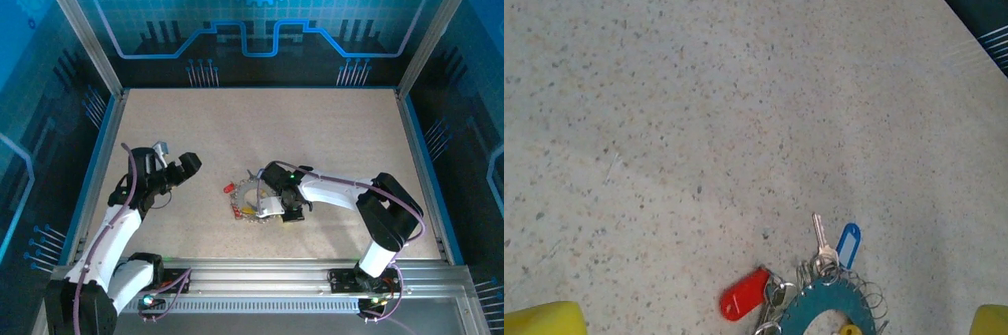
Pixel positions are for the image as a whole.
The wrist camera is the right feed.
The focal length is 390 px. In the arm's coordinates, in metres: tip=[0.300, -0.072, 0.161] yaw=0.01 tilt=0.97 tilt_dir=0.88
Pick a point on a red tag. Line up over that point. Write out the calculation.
Red tag: pixel (744, 294)
Where the gripper would land: (577, 290)
Gap right in the picture ≈ 0.106 m
Gap up in the picture ≈ -0.006 m
Picture right, in the arm's axes = (cos(yaw), sin(yaw)) = (cos(0.01), sin(0.01)) = (1.000, 0.010)
Picture up, in the arm's axes = (-sin(yaw), cos(yaw)) = (-0.010, 1.000)
Move = gap right × picture right + gap up × picture up = 0.106 × (1.000, 0.010) + (-0.006) × (-0.010, 1.000) = (0.106, -0.005) m
Goal = tip + move = (0.300, -0.072) + (0.106, -0.005) = (0.406, -0.077) m
Distance to move = √(0.106² + (-0.005)²) = 0.106 m
Lined up before moving (within 0.02 m)? 0.106 ≥ 0.02, so no
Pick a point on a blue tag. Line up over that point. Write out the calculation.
Blue tag: pixel (849, 244)
Where the gripper would land: (577, 290)
Gap right in the picture ≈ 0.226 m
Gap up in the picture ≈ 0.033 m
Picture right, in the arm's axes = (cos(yaw), sin(yaw)) = (cos(0.01), sin(0.01)) = (1.000, 0.010)
Picture up, in the arm's axes = (-sin(yaw), cos(yaw)) = (-0.010, 1.000)
Move = gap right × picture right + gap up × picture up = 0.226 × (1.000, 0.010) + 0.033 × (-0.010, 1.000) = (0.226, 0.035) m
Goal = tip + move = (0.300, -0.072) + (0.226, 0.035) = (0.526, -0.037) m
Distance to move = √(0.226² + 0.035²) = 0.229 m
Lined up before moving (within 0.02 m)? 0.229 ≥ 0.02, so no
